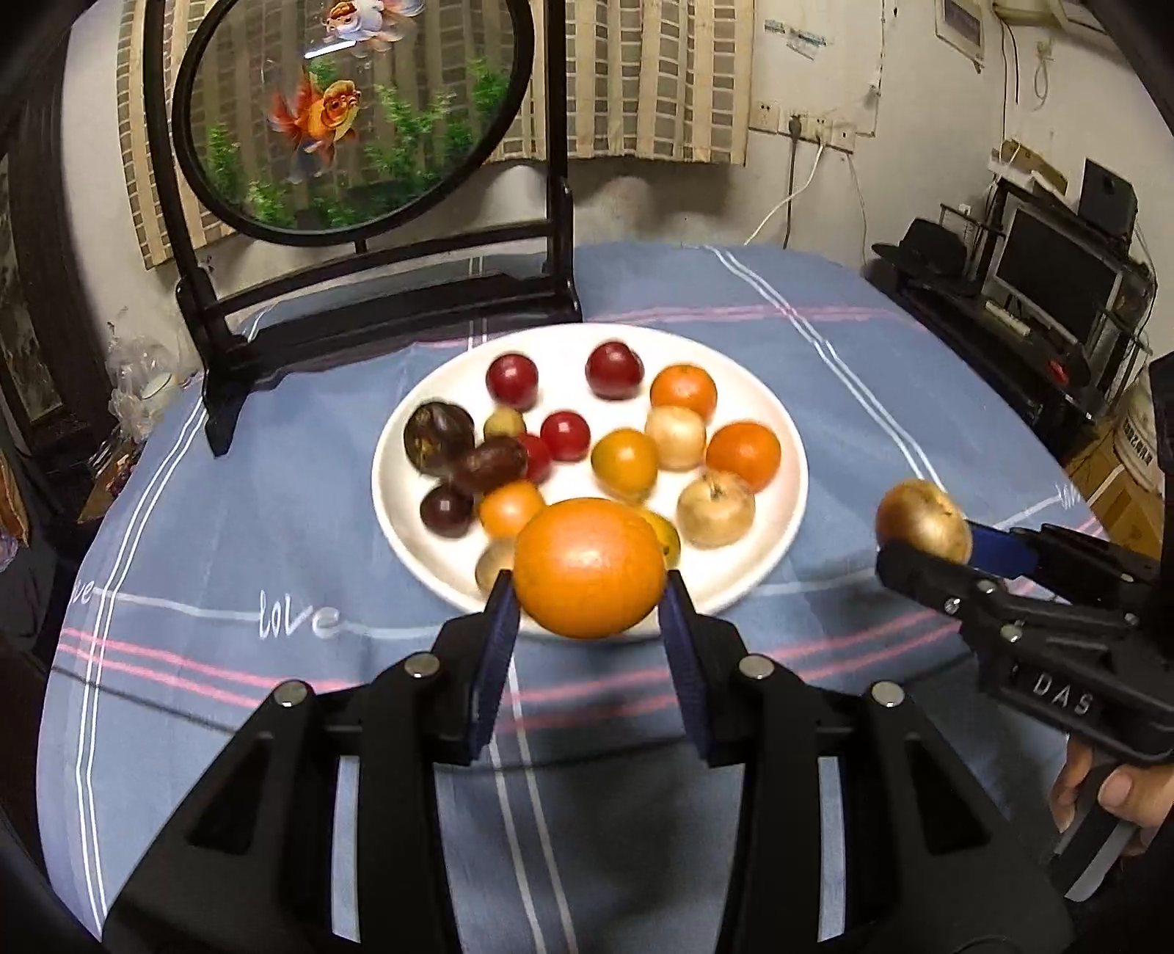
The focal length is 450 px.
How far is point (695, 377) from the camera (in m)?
0.282
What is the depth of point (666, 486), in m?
0.266
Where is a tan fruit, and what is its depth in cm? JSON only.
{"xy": [923, 519], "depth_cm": 12.9}
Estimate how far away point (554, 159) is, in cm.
30.3
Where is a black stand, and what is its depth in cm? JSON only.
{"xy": [353, 118], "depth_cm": 23.2}
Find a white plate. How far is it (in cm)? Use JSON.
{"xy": [785, 430], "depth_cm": 26.2}
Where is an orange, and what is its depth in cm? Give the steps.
Position in the image: (589, 567)
Edges: (513, 568), (668, 568)
Span in the image = 668 − 513 = 155 px
Physical span ≈ 3.8 cm
Distance = focal length × physical span ÷ span in the image = 450 × 3.8 ÷ 155 = 11.0 cm
